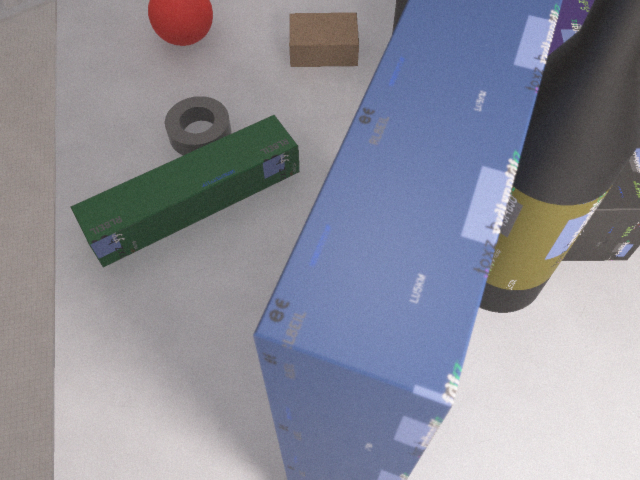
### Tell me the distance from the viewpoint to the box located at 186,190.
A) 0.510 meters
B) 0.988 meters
A) 0.510 meters

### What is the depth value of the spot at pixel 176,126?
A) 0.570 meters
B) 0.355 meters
A) 0.570 meters

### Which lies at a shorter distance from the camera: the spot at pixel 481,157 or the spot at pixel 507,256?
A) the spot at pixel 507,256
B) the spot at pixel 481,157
B) the spot at pixel 481,157

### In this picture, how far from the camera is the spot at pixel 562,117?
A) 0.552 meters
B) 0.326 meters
B) 0.326 meters

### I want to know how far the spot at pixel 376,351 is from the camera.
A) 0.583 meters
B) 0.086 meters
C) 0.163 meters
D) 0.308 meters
C) 0.163 meters

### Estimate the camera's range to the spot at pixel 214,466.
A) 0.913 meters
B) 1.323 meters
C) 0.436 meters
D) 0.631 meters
C) 0.436 meters

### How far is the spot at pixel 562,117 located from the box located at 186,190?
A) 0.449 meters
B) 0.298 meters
B) 0.298 meters

